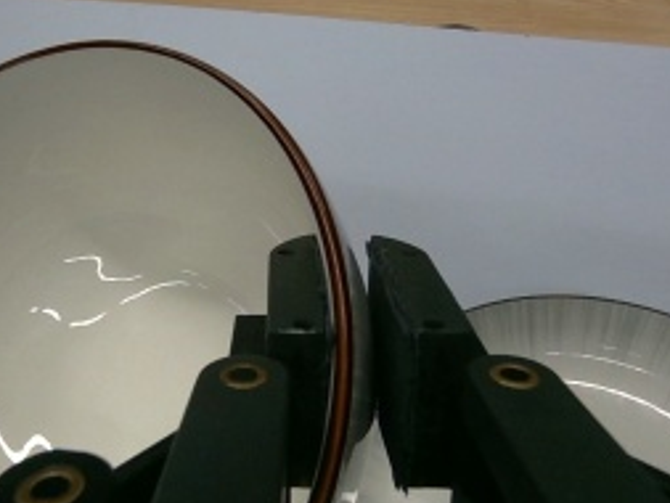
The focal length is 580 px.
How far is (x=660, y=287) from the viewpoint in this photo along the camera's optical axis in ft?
0.846

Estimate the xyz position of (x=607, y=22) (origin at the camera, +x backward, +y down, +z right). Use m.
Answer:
(-0.403, -0.156, 0.184)

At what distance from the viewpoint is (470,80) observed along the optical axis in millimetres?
358

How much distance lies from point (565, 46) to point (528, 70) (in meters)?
0.033

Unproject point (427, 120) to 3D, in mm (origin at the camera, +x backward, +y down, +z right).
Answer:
(-341, -77, 53)

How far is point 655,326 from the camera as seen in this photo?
0.222 m

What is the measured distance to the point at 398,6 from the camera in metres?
0.449

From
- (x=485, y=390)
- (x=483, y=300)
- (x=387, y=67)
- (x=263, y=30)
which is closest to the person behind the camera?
(x=485, y=390)

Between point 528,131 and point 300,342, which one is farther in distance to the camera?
point 528,131

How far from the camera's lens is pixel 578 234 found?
27.9 cm

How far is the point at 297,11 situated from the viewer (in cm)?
46.2

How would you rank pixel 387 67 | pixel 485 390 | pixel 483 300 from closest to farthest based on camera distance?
pixel 485 390, pixel 483 300, pixel 387 67

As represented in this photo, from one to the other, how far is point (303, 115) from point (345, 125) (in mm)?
30

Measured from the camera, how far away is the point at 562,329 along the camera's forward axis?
23.2 cm

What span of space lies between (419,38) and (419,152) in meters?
0.111

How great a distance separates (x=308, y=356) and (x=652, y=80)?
0.338 meters

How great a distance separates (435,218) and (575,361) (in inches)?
3.86

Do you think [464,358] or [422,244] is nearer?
[464,358]

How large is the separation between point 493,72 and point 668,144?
0.348 ft

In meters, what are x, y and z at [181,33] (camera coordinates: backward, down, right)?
(-0.440, -0.171, -0.120)

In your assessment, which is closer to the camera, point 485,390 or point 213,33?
point 485,390

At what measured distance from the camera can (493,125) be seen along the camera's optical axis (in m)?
0.331

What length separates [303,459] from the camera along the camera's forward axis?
0.075 metres
